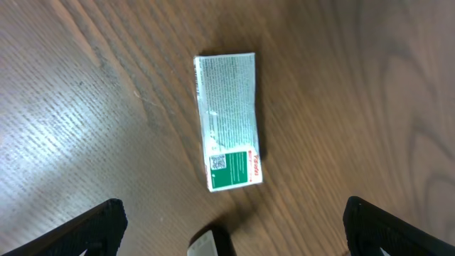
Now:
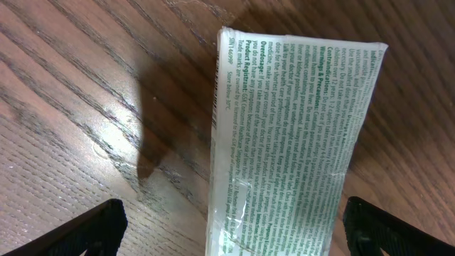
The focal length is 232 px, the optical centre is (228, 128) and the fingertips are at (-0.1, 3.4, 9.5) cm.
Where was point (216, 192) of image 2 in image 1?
[204, 121]
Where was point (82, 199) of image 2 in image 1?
[117, 118]
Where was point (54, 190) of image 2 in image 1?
[103, 109]
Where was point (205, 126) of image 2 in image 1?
[192, 90]
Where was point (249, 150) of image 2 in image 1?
[214, 99]
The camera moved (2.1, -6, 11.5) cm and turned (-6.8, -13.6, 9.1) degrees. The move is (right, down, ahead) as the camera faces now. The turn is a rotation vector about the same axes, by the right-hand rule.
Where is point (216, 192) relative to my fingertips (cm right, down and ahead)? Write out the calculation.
Same point in image 1: (204, 121)
Lens distortion: small
Corrected for the turn = (204, 121) rotated by (6.8, 13.6, -9.1) degrees = (256, 93)
Disparity in y = 93 - 192 = -99 px
Pixels from centre = 93 - 128 = -35 px
Depth = (focal length * move down - pixels from centre * move ahead) / disparity = (232 * (-6) - (-35) * 11.5) / (-99) = (-1392 - (-402.5)) / (-99) = -989.5 / (-99) = 10.0 cm
Right of the camera = (x - centre x) * depth / focal length = (216 - 228) * 10.0 / 232 = -0.5 cm
Down from the camera = (y - centre y) * depth / focal length = (192 - 128) * 10.0 / 232 = 2.8 cm
From the fingertips = (right, down, depth) - fingertips = (-0.5, 2.8, 10.0) - (-0.1, 3.4, 9.5) = (-0.4, -0.6, 0.5) cm
Is that point where the fingertips would close? maybe
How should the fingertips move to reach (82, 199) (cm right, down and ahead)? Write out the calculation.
Same point in image 1: (117, 118)
Lens distortion: small
Corrected for the turn = (117, 118) rotated by (6.8, 13.6, -9.1) degrees = (176, 104)
Disparity in y = 104 - 199 = -95 px
Pixels from centre = 104 - 128 = -24 px
Depth = (focal length * move down - pixels from centre * move ahead) / disparity = (232 * (-6) - (-24) * 11.5) / (-95) = (-1392 - (-276)) / (-95) = -1116 / (-95) = 11.7 cm
Right of the camera = (x - centre x) * depth / focal length = (82 - 228) * 11.7 / 232 = -7.4 cm
Down from the camera = (y - centre y) * depth / focal length = (199 - 128) * 11.7 / 232 = 3.6 cm
From the fingertips = (right, down, depth) - fingertips = (-7.4, 3.6, 11.7) - (-0.1, 3.4, 9.5) = (-7.3, 0.2, 2.2) cm
Is that point where the fingertips would close? no
